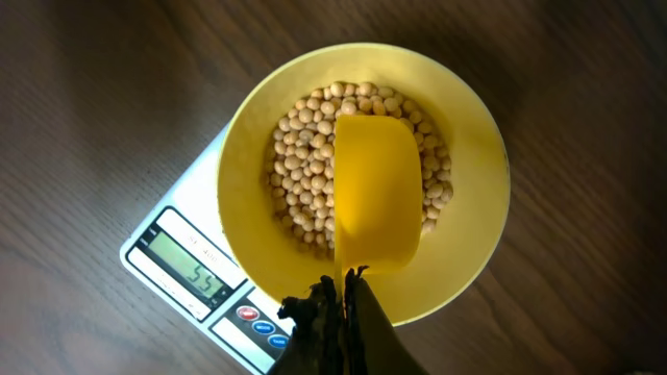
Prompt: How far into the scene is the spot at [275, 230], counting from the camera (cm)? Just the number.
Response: 16.8

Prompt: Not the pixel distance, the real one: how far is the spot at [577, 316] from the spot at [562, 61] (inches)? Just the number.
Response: 6.9

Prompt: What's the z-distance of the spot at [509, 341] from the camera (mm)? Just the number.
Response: 243

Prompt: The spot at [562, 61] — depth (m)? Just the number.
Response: 0.202

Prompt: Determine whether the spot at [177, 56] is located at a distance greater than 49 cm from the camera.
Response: no

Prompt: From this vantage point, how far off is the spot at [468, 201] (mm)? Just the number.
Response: 156

